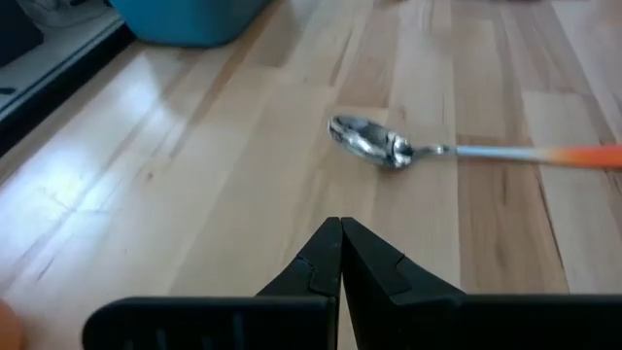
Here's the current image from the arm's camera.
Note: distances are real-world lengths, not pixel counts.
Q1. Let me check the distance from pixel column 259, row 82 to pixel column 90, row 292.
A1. 185 mm

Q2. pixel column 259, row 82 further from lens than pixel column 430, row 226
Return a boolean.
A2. True

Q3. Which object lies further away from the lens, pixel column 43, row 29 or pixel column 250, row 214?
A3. Pixel column 43, row 29

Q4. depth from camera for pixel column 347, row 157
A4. 198 mm

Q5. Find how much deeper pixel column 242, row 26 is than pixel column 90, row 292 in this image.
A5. 148 mm

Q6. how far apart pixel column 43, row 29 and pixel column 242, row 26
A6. 3357 mm

